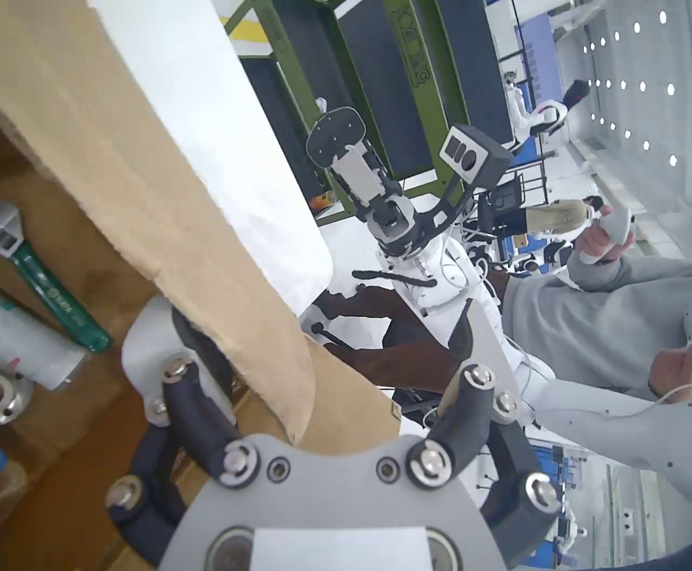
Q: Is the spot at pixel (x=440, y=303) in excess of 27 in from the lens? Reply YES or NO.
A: NO
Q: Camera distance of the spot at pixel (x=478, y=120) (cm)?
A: around 94.4 cm
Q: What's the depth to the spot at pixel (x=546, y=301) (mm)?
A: around 627 mm
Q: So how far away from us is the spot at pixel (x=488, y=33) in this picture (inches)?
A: around 30.1 in
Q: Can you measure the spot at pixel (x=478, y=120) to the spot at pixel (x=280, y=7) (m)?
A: around 0.764 m
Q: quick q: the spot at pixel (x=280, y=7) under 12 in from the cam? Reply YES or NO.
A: NO
